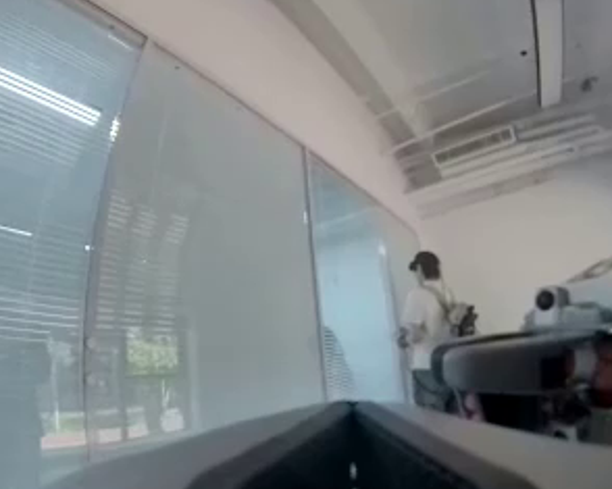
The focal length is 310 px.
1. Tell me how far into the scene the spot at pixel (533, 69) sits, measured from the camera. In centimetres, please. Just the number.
216.9
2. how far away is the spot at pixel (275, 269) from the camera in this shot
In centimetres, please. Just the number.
134.7
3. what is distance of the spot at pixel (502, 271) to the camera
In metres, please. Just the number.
2.769
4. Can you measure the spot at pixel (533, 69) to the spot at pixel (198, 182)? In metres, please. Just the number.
2.922
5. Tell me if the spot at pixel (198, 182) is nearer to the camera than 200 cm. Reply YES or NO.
YES.
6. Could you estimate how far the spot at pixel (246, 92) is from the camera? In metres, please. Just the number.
1.455
